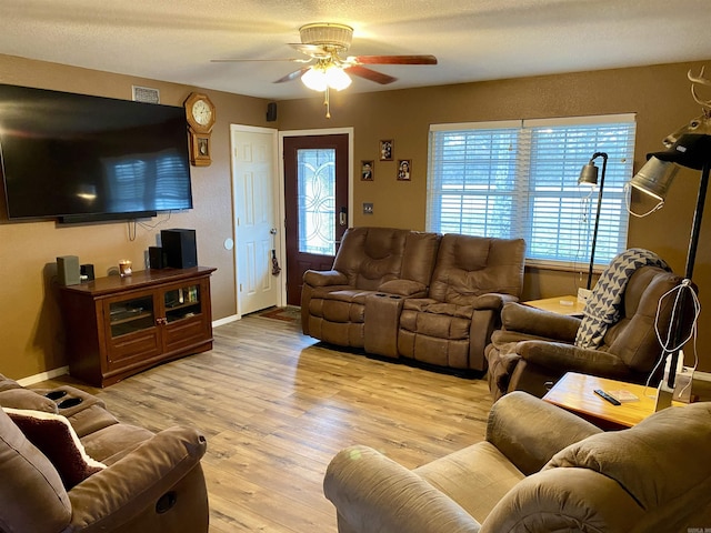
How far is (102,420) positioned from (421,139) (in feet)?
12.3

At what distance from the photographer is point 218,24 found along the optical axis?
9.35 feet

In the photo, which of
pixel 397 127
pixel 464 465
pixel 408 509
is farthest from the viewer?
pixel 397 127

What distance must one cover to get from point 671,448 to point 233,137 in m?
5.01

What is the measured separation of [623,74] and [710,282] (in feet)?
5.68

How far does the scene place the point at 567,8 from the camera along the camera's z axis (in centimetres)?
257

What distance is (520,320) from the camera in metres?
3.43

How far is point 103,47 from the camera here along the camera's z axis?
3373 millimetres

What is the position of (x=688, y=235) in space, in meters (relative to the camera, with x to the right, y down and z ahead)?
(2.55, -0.23, 3.89)

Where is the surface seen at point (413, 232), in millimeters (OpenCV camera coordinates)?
(560, -325, 4871)

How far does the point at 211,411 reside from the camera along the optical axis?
3443mm

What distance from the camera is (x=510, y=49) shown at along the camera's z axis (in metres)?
3.41

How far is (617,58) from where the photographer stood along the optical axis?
12.0 feet

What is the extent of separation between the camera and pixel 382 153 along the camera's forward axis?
205 inches

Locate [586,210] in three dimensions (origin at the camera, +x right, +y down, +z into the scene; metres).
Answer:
(1.94, -0.47, 4.27)

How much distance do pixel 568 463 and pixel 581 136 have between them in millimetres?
3715

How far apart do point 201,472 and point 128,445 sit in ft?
1.19

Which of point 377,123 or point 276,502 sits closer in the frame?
point 276,502

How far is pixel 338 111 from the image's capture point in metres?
5.41

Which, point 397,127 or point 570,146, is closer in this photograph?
point 570,146

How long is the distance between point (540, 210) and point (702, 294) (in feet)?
4.54

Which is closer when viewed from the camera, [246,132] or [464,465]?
[464,465]

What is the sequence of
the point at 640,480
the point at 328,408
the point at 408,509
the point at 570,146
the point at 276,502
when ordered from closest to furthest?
the point at 640,480, the point at 408,509, the point at 276,502, the point at 328,408, the point at 570,146
